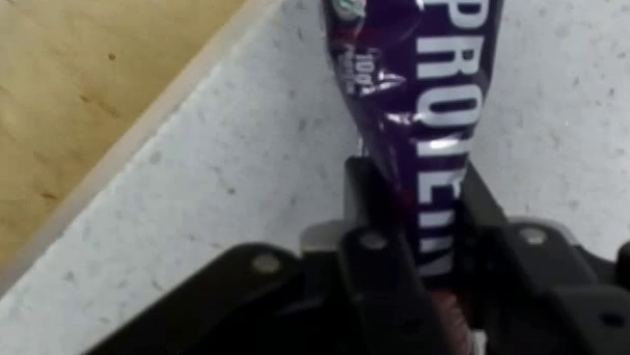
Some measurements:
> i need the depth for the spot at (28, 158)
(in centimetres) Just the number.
33.4
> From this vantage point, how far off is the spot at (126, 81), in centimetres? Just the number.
33.2
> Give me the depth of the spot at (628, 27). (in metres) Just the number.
0.204
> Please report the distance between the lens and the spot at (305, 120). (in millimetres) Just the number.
194
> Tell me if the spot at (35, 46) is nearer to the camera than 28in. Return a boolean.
true
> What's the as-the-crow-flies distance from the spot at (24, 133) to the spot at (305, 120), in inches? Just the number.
7.3
